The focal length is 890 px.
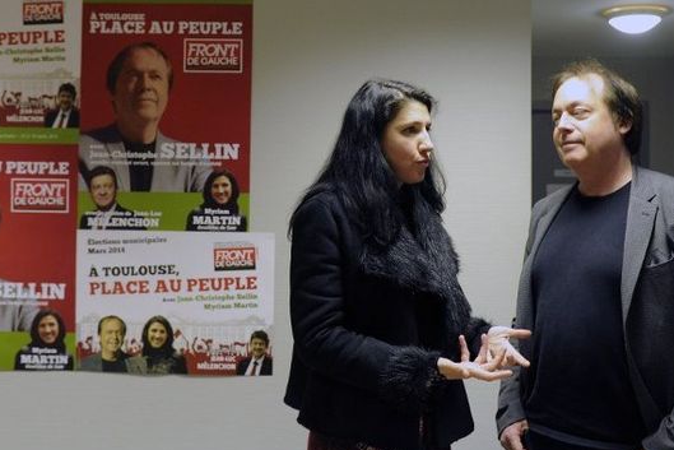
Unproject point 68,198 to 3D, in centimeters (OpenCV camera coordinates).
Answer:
(-96, -10, 317)

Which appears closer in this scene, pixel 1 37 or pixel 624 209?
pixel 624 209

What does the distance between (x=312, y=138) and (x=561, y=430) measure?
5.11 ft

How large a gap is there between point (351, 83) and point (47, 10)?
3.69 ft

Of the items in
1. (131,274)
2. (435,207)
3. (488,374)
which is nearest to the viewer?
(488,374)

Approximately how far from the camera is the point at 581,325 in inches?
77.6

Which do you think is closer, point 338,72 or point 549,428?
point 549,428

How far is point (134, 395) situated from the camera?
317 centimetres

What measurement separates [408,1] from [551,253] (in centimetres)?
145

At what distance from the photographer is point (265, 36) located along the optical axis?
3206 millimetres

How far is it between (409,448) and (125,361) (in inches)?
66.9

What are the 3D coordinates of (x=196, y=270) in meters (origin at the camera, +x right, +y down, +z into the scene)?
(-0.50, 0.16, 3.16)

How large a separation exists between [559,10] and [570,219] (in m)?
2.47

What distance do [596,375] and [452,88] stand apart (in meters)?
1.52

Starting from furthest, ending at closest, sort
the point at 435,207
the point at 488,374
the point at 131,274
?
the point at 131,274 → the point at 435,207 → the point at 488,374

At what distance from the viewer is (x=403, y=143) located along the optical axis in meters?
1.82

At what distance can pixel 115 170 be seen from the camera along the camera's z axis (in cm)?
316

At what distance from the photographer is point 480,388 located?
10.4ft

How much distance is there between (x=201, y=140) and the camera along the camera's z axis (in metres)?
3.17

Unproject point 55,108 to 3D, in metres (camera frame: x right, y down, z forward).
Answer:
(-1.01, -0.42, 3.18)

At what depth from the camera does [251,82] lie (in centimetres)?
320

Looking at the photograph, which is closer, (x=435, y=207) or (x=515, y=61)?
(x=435, y=207)

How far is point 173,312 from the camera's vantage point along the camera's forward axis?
3.16m
